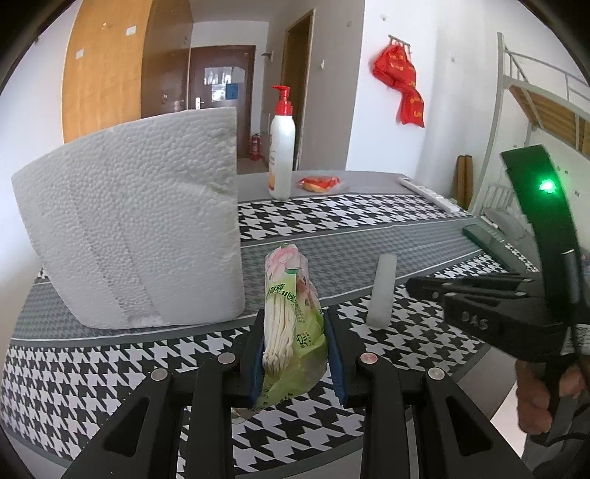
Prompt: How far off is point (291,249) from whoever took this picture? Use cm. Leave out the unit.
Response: 12.2

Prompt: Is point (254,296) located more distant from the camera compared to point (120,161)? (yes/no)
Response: Yes

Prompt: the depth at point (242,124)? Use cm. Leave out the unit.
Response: 318.4

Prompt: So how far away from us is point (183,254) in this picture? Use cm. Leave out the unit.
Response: 13.1

